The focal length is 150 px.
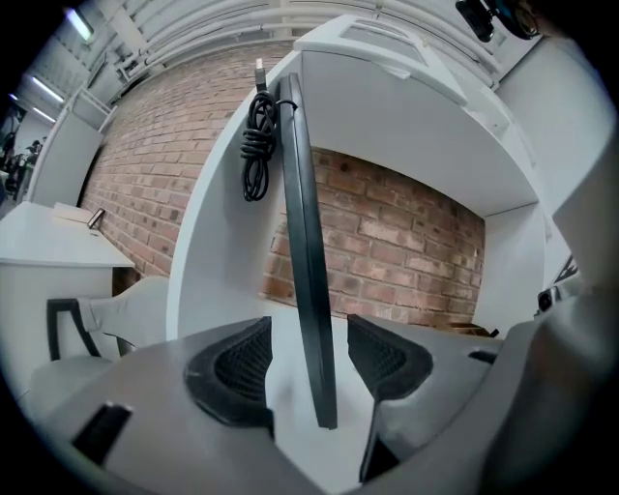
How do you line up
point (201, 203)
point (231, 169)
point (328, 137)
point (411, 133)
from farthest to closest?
point (328, 137)
point (411, 133)
point (231, 169)
point (201, 203)

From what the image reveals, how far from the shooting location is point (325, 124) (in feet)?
0.914

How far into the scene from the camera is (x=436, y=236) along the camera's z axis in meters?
0.413

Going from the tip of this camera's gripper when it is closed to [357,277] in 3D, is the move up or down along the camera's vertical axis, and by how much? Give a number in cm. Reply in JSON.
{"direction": "down", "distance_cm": 3.8}

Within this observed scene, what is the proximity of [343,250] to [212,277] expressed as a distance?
335mm

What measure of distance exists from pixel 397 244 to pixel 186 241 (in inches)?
18.91

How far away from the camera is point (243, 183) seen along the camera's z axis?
0.145 meters

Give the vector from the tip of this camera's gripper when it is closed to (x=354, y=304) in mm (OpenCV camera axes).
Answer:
(119, 113, 283)

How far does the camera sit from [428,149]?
24.0cm

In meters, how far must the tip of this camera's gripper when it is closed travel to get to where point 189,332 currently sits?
0.145

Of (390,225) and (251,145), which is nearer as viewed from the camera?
(251,145)

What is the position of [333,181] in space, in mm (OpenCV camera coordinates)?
(70, -199, 422)

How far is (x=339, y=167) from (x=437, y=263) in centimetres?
46.1

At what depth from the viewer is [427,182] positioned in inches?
13.54

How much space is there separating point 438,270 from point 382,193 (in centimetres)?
32.7

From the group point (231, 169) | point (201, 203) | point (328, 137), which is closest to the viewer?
point (201, 203)

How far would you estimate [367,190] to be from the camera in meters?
0.421

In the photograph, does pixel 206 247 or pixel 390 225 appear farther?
pixel 390 225

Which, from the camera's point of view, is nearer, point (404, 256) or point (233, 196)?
point (233, 196)

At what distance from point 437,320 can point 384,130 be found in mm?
609

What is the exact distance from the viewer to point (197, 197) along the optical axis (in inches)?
3.86

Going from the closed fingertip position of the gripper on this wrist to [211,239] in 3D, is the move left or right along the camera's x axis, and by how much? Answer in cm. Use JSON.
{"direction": "left", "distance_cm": 10.1}

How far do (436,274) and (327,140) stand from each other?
1.771ft

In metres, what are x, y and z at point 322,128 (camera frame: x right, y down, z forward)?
(0.029, -0.282, 0.293)

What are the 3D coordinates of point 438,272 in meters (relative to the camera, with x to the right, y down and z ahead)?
(0.440, 0.090, 0.403)

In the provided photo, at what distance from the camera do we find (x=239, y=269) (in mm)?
198

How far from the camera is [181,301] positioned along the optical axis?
3.77 inches
